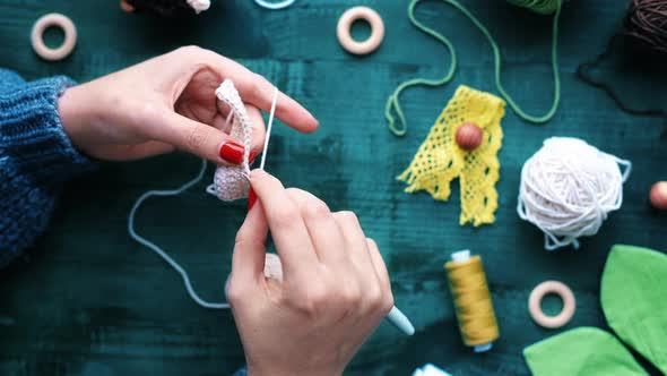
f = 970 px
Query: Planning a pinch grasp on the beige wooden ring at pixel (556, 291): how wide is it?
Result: 0.028 m
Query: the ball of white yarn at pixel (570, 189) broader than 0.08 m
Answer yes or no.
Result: No
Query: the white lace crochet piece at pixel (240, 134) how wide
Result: 0.018 m
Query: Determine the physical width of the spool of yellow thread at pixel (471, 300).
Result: 0.021 m
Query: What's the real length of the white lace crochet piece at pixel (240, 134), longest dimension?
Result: 0.059 m
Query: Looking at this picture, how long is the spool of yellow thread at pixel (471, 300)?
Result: 0.058 m
